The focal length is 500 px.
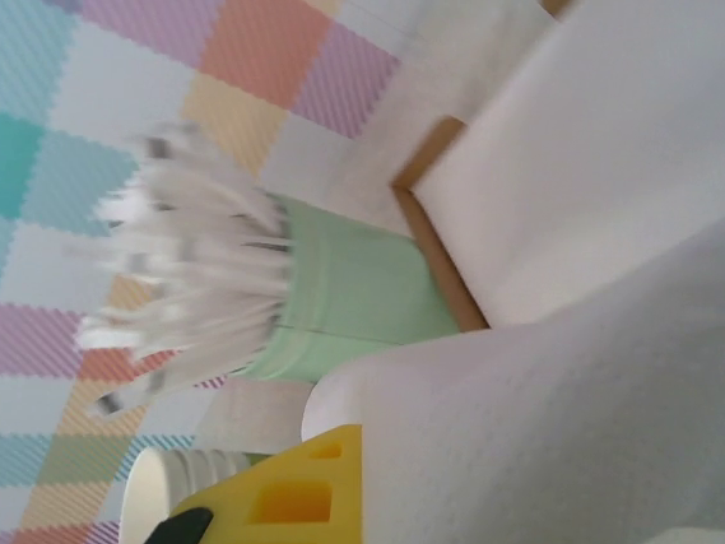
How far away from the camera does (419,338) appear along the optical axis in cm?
29.4

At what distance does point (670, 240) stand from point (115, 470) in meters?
0.669

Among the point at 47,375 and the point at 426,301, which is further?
the point at 47,375

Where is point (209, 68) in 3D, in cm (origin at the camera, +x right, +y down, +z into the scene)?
(-12.7, -16.9, 41.1)

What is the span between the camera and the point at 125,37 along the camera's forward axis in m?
0.374

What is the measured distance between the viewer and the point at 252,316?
0.227 metres

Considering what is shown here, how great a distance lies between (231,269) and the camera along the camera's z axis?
8.33 inches

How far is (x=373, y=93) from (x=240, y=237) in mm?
313

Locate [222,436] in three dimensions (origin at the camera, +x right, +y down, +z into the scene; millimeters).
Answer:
(-168, 197, 601)

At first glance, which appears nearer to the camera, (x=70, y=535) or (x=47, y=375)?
(x=47, y=375)

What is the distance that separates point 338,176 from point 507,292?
0.947 ft

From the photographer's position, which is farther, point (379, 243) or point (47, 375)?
point (47, 375)

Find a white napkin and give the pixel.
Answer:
[572, 417]

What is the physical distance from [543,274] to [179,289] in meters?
0.176

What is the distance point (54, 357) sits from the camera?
50.6cm

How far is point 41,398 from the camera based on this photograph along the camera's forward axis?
527 mm

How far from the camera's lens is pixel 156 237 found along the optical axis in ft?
0.623

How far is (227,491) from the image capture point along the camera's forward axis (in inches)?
2.66
